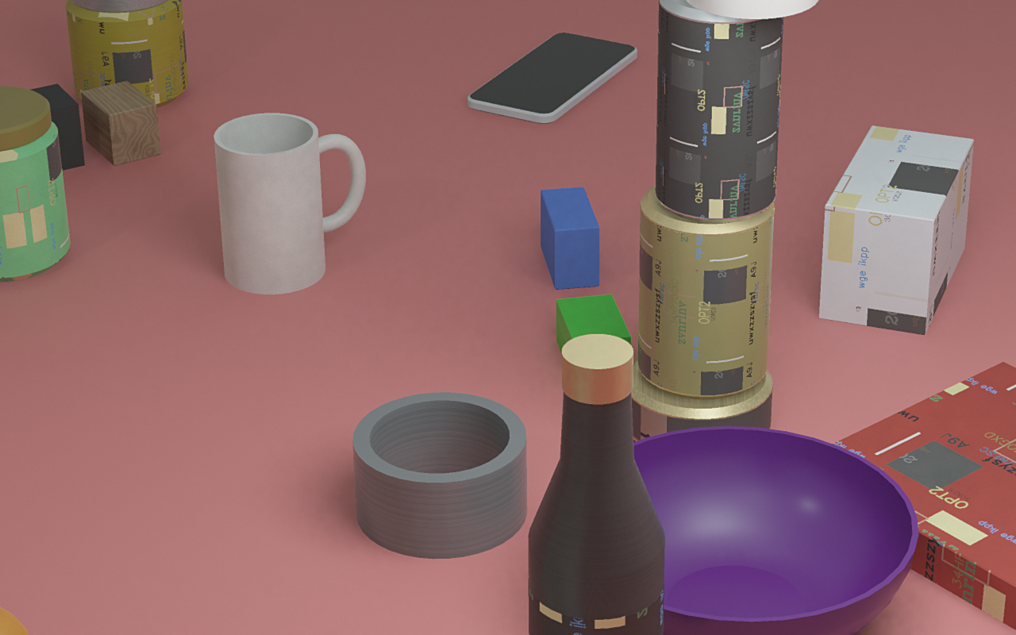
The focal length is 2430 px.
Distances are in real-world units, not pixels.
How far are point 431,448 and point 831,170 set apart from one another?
481mm

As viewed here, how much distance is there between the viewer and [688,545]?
1289 millimetres

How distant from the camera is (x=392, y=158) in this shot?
5.720ft

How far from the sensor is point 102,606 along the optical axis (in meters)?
1.261

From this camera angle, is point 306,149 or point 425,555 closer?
point 425,555

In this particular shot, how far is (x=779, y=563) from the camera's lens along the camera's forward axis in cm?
127.9

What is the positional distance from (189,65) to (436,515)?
0.719m

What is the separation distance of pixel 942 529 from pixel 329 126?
0.685 meters

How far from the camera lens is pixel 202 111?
182.1 cm

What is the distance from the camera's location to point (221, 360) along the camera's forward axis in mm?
1487

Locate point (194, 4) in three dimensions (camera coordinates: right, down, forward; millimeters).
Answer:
(-260, -260, 2016)

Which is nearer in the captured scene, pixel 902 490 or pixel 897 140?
pixel 902 490

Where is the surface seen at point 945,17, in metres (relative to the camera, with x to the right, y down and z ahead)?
(0.355, -0.243, 1.970)

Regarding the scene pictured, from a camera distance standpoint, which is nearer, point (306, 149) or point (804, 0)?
point (804, 0)

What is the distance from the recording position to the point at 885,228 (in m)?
1.479

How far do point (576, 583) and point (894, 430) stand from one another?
0.367 metres

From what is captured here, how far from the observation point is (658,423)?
1.370 metres
